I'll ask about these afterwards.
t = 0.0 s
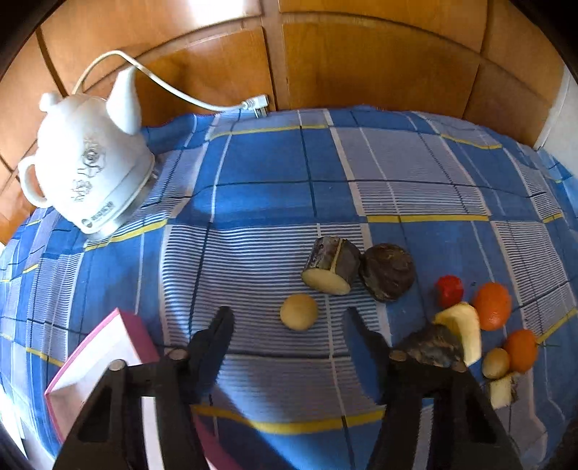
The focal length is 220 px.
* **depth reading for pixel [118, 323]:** 13 cm
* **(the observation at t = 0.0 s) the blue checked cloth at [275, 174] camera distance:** 22 cm
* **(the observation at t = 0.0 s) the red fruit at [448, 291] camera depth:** 13 cm
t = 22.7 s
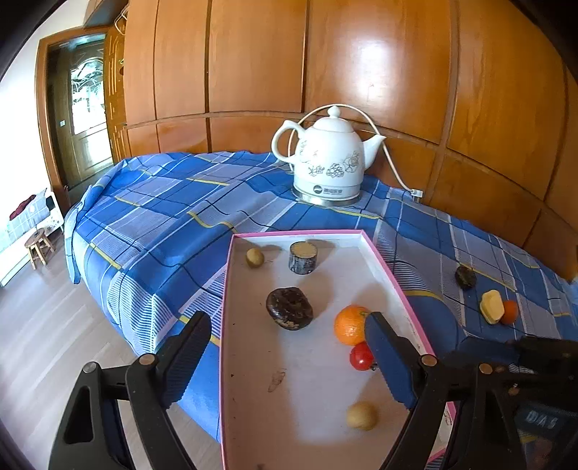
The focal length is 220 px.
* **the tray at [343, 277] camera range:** 28 cm
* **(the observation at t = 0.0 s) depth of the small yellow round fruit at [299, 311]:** 14 cm
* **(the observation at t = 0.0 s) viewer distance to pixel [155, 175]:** 24 cm
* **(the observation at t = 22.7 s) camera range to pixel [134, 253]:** 30 cm
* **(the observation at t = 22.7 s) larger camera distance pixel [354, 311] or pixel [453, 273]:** pixel [453, 273]
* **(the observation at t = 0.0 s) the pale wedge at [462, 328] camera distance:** 10 cm
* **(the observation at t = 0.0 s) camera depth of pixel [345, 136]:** 25 cm
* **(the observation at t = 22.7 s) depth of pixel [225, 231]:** 33 cm
